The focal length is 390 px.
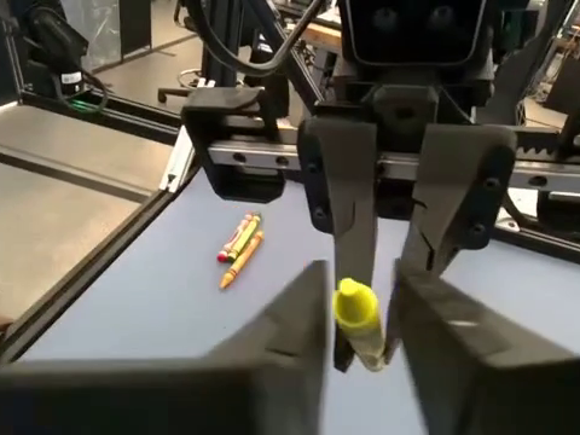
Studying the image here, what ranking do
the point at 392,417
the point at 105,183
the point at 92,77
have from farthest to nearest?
the point at 105,183, the point at 92,77, the point at 392,417

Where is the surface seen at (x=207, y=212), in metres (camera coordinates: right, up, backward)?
(-0.093, 0.006, -0.454)

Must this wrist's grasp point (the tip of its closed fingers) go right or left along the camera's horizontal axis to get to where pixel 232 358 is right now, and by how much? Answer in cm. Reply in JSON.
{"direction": "left", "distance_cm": 2.8}

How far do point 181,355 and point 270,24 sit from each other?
1.188 ft

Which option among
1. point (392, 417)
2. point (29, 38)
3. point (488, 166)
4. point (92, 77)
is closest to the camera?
point (488, 166)

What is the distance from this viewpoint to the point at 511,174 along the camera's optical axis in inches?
5.40

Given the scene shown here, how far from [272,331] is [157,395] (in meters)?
0.03

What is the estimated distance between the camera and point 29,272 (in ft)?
4.34

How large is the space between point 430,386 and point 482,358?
2.4 centimetres

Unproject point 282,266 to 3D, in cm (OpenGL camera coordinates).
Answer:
(-0.7, -5.0, -40.3)

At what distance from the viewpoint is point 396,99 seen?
5.52 inches

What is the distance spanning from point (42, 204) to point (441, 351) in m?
1.82

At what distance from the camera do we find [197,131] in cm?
16.8

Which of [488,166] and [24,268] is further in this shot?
[24,268]

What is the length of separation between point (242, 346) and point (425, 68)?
12.8 centimetres

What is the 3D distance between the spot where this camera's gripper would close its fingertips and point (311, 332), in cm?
4.3

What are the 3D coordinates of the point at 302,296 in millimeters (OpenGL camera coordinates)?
(3, -16, -81)

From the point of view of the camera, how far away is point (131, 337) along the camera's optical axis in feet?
1.01

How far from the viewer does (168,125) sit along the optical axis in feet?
1.92

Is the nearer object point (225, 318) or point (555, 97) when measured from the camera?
point (225, 318)

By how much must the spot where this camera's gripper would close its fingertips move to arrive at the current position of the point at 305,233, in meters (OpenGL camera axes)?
(-0.001, -0.001, -0.348)

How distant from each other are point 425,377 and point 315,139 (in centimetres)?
9.1

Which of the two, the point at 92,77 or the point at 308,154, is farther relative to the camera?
the point at 92,77

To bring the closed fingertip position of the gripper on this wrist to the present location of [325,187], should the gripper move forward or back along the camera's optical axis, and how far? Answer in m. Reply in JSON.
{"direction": "forward", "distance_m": 0.040}

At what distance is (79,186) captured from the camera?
173.2 centimetres

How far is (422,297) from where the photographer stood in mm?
79

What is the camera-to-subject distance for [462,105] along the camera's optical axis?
0.15 meters
